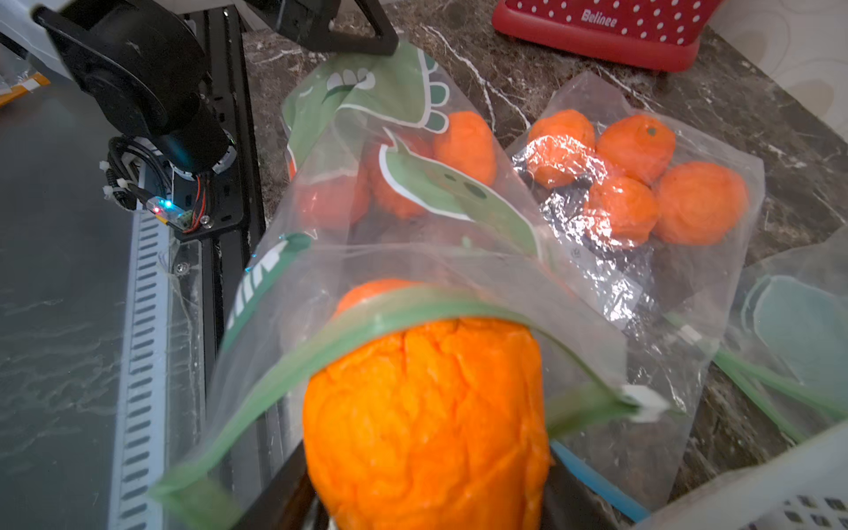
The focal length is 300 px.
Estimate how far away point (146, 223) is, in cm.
31.7
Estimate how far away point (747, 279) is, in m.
0.293
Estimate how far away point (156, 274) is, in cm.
29.3
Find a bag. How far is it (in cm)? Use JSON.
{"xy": [649, 195], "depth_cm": 26.4}
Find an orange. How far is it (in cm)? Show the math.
Pixel: (637, 142)
Endpoints: (621, 168), (656, 119)
Span in the image = √((656 − 621)² + (168 − 119)²) = 60 px
Physical span ≈ 5.6 cm
Distance from the camera = focal length × physical span / span in the image = 300 × 5.6 / 60 = 28.0 cm
